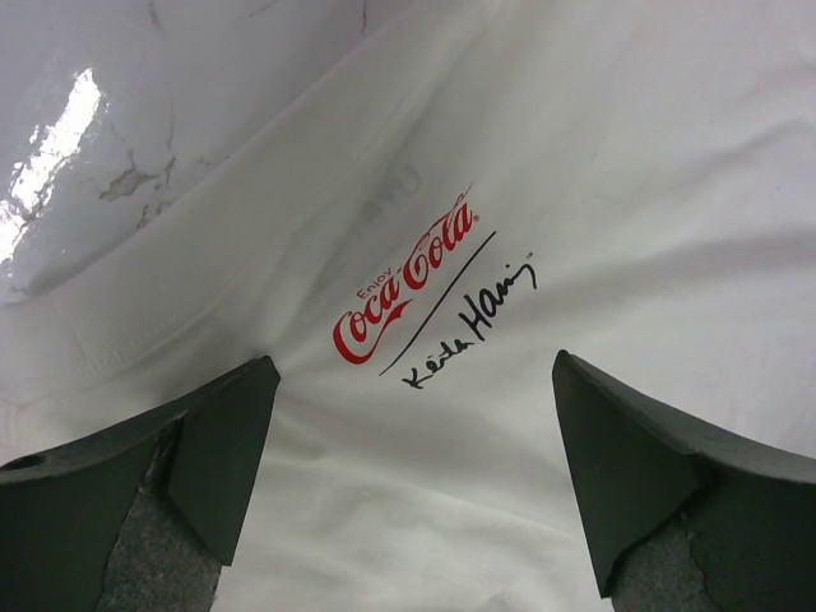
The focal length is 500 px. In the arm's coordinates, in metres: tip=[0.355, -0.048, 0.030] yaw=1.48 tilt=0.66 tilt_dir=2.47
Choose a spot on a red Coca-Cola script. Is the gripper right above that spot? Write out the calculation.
Red Coca-Cola script: pixel (404, 284)
Where the gripper would land: (385, 344)
Error right in the image: about 0.007 m
Error up in the image: about 0.021 m
Image right, in the arm's axes = (cos(yaw), sin(yaw)) = (cos(1.48), sin(1.48)) = (0.091, 0.996)
Image up, in the arm's axes = (-sin(yaw), cos(yaw)) = (-0.996, 0.091)
Move = error right * image right + error up * image up = 0.007 * (0.091, 0.996) + 0.021 * (-0.996, 0.091) = (-0.020, 0.009) m
New position = tip + move = (0.355, -0.048) + (-0.020, 0.009) = (0.335, -0.039) m
Length of the move = sqrt((-0.020)^2 + 0.009^2) = 0.022 m
Lined up (within 0.02 m)? 0.022 >= 0.02, so no
